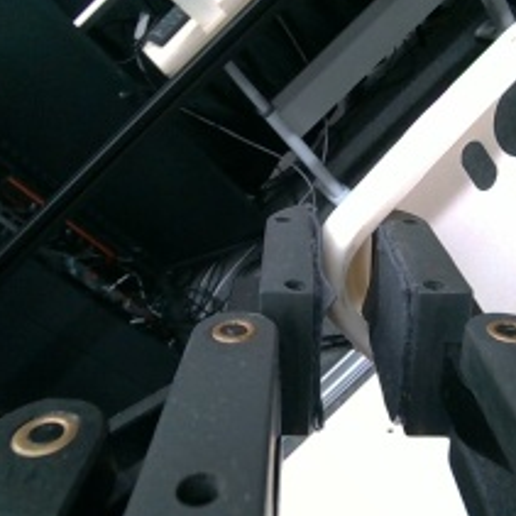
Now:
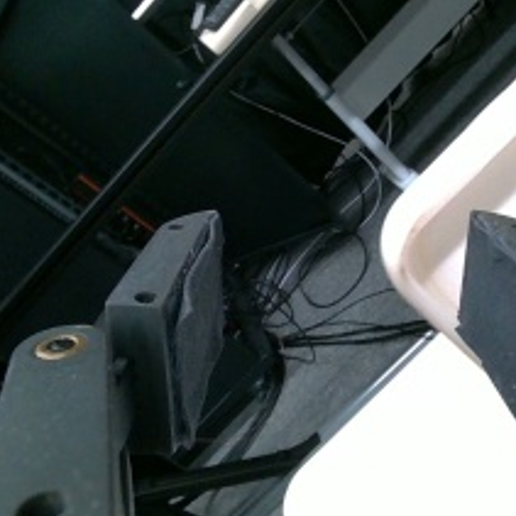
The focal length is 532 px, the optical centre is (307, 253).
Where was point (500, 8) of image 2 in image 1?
[430, 37]
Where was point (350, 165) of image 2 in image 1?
[285, 177]
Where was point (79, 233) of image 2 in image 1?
[20, 247]
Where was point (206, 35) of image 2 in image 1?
[150, 47]
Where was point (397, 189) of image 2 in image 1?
[330, 204]
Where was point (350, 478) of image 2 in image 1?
[306, 493]
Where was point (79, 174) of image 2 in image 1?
[8, 176]
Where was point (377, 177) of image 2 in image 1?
[312, 191]
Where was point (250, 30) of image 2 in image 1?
[202, 57]
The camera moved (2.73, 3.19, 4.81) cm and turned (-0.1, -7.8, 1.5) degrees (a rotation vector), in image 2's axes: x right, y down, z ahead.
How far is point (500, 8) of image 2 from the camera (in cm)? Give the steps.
Same point in image 1: (430, 37)
Lens distortion: small
Without the rotation = (430, 37) rotated by (0.1, 7.8, -1.5) degrees = (503, 23)
Parallax in y = 23 − 8 = 15 px
Pixels from centre = 23 − 253 = -230 px
Depth = (focal length × move down − pixels from centre × move ahead) ÷ parallax = (532 × 3.19 − (-230) × 4.81) ÷ 15 = (1697.08 − (-1106.3)) ÷ 15 = 2803.38 ÷ 15 = 186.9 cm
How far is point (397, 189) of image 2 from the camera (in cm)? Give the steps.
Same point in image 1: (330, 204)
Lens distortion: small
Without the rotation = (330, 204) rotated by (0.1, 7.8, -1.5) degrees = (402, 201)
Parallax in y = 201 − 189 = 12 px
Pixels from centre = 201 − 253 = -52 px
Depth = (focal length × move down − pixels from centre × move ahead) ÷ parallax = (532 × 3.19 − (-52) × 4.81) ÷ 12 = (1697.08 − (-250.12)) ÷ 12 = 1947.2 ÷ 12 = 162.3 cm
